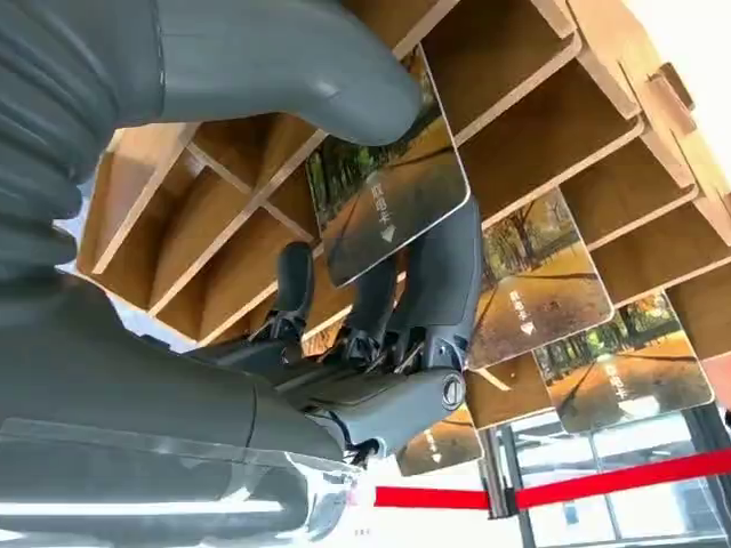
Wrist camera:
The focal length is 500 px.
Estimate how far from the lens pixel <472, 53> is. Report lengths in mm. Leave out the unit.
141
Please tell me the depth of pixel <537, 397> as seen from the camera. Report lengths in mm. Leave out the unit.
210
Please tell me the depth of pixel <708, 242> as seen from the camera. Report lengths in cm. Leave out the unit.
14.6
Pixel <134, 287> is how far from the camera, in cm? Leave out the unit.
24.0
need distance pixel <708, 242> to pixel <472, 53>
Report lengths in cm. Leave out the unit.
9.2
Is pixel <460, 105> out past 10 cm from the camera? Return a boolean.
true
